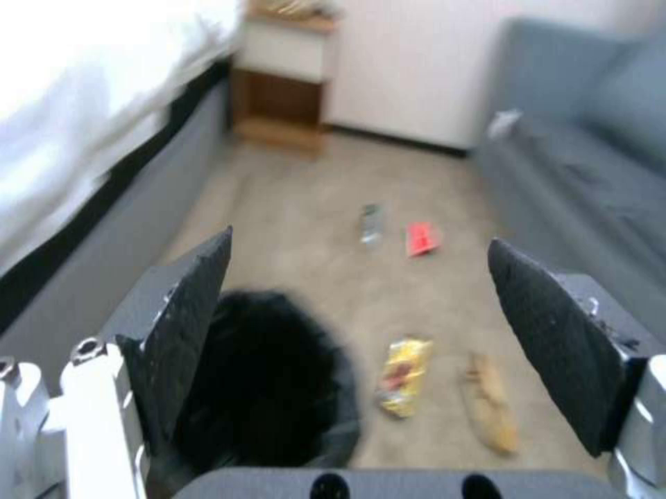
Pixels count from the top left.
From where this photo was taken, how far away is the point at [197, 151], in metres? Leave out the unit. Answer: 1.192
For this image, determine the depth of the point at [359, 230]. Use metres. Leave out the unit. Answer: 1.243
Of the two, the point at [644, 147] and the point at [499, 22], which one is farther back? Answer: point at [499, 22]
